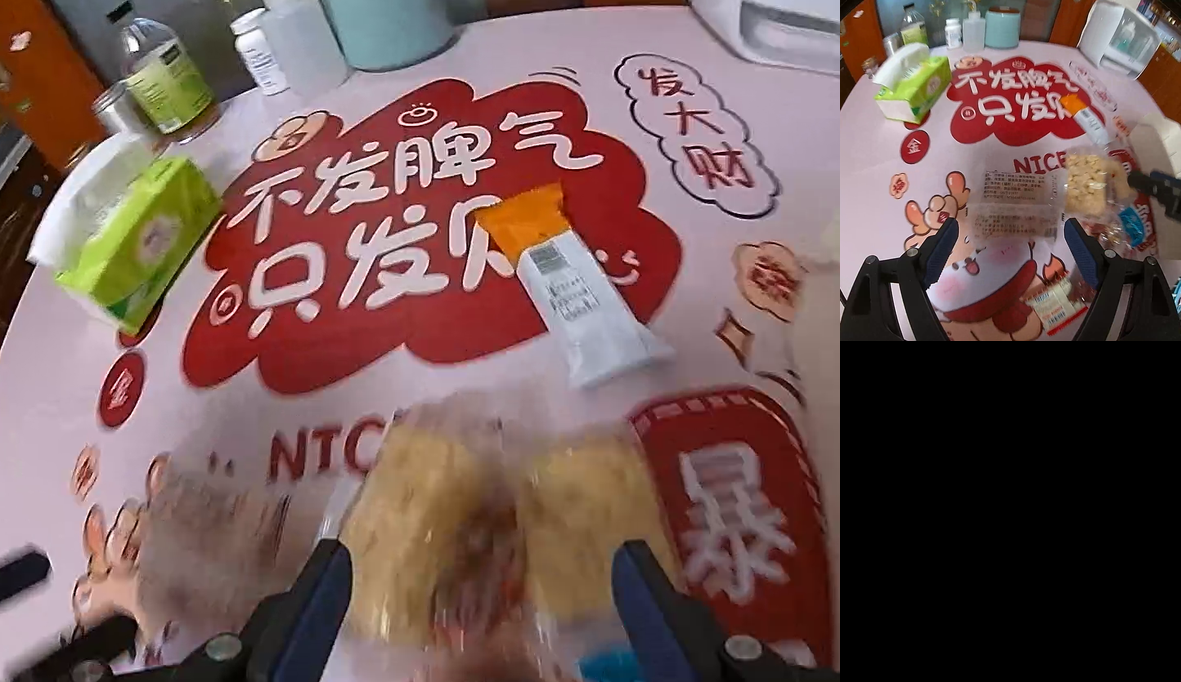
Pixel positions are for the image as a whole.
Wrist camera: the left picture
How far is it from the orange-and-white snack stick at pixel (570, 280) over to pixel (306, 126) in mm? Format: JSON
Answer:
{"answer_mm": 325}
Which is closer: pixel (406, 522), the orange-and-white snack stick at pixel (570, 280)? Format: JSON
Answer:
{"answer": "pixel (406, 522)"}
Based on this photo, what's the distance between pixel (519, 144) and pixel (274, 125) in mm? Format: JSON
Answer:
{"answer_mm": 264}
Need depth of pixel (725, 267) from the camera. [mm] Format: JSON
Answer:
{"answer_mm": 242}
How far is pixel (725, 267) away from pixel (586, 16) in mm? Format: JSON
Answer:
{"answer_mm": 377}
Depth-wise, pixel (519, 144) or pixel (586, 16): which comes first? Format: JSON
Answer:
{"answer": "pixel (519, 144)"}
